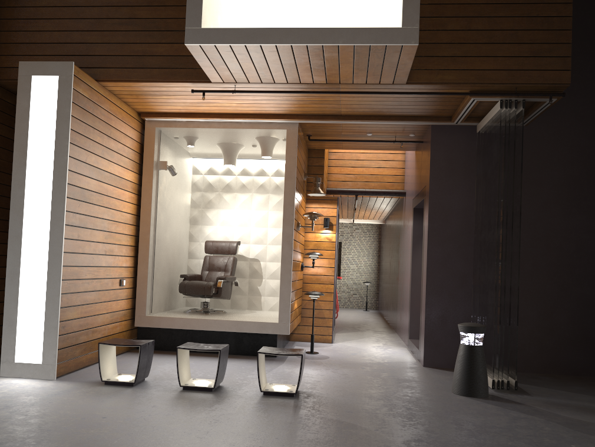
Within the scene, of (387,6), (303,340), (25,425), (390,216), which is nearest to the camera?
(25,425)

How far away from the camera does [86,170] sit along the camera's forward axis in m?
5.45

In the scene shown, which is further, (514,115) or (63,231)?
(514,115)

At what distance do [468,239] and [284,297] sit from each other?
240cm

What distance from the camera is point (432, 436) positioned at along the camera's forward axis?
12.0ft

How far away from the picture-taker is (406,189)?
9.31 m

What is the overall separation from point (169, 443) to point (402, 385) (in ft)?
9.17

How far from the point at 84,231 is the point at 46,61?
170 centimetres

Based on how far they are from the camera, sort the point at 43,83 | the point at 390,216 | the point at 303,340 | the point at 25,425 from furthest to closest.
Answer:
1. the point at 390,216
2. the point at 303,340
3. the point at 43,83
4. the point at 25,425

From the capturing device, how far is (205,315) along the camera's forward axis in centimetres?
701

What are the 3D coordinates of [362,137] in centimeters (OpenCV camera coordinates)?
(93, -122, 754)

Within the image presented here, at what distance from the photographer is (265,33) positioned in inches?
179

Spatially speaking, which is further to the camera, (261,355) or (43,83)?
(43,83)

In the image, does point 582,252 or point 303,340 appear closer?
point 582,252

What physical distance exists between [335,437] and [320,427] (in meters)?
0.24

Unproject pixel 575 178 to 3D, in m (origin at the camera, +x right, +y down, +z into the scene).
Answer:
(3.42, -0.55, 6.47)

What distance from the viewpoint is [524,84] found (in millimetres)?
5250

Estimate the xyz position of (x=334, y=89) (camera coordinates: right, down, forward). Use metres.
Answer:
(0.39, -1.41, 5.59)

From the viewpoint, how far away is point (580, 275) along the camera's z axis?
20.9 feet

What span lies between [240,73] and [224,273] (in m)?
3.42

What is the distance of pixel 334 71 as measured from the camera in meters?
5.10

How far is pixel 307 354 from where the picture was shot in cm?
703

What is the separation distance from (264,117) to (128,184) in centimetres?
188
